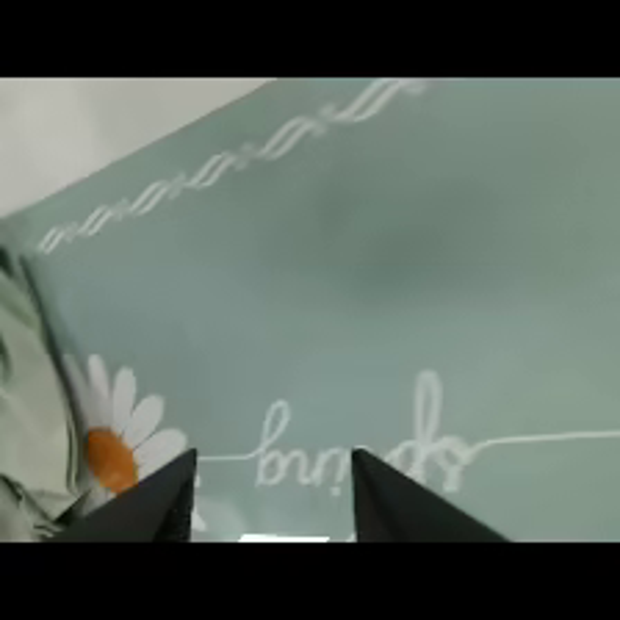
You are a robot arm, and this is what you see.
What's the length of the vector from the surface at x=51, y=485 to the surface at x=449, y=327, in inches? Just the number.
9.8

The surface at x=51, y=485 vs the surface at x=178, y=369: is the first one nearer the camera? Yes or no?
No

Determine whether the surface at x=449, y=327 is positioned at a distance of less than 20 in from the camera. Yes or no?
Yes

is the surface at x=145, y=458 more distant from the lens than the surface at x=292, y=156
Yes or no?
Yes

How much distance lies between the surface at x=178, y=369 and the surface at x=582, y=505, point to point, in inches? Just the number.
6.7

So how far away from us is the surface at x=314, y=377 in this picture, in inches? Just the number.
9.9

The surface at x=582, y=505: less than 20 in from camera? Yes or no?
Yes

